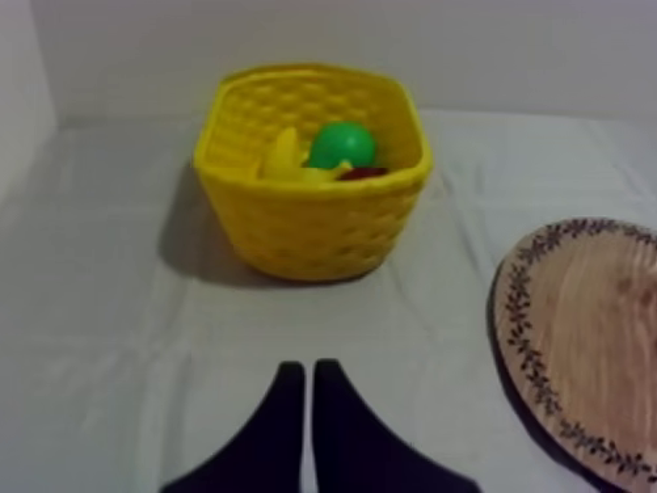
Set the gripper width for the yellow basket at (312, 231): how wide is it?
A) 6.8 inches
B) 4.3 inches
A)

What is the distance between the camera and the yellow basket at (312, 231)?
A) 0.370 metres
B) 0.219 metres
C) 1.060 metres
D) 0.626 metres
A)

